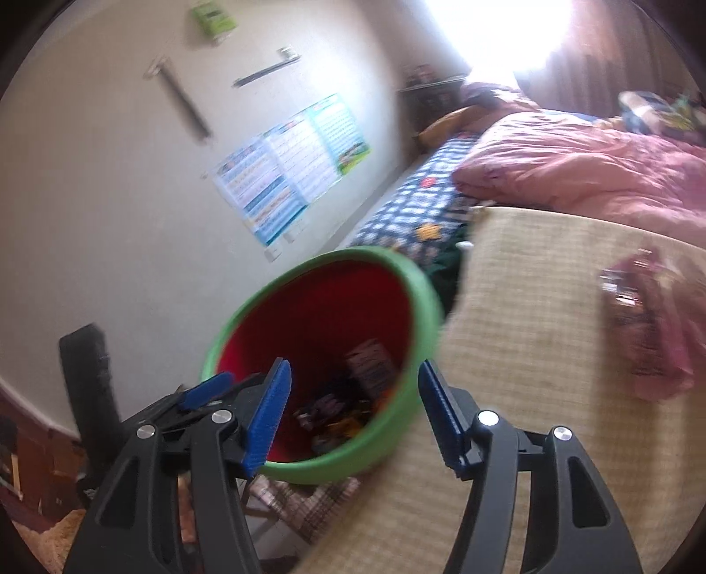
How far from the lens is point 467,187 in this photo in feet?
2.82

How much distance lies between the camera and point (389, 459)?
0.18 m

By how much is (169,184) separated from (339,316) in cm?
126.4

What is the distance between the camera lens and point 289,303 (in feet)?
1.11

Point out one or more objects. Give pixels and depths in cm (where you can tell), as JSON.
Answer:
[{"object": "woven mat", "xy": [529, 335], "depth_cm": 19.5}, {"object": "pink wrapper", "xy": [649, 326]}]

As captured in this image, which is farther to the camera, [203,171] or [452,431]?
[203,171]

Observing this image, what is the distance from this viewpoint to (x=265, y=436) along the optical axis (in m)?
0.08

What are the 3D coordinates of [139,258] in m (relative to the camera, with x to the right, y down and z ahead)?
(-1.045, -0.193, 1.013)

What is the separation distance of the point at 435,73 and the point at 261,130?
1.94 m

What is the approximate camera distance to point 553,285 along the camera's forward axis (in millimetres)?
210

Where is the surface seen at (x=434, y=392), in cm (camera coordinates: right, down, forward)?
(3.0, 3.4, 9.2)

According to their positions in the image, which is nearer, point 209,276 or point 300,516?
point 300,516

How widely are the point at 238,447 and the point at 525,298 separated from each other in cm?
25.1

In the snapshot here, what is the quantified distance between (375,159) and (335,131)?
18.65 inches

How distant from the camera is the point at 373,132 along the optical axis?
193.5cm

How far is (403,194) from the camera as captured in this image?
3.522 ft

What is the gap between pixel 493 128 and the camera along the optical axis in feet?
2.92

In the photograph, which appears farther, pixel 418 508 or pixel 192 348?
pixel 192 348
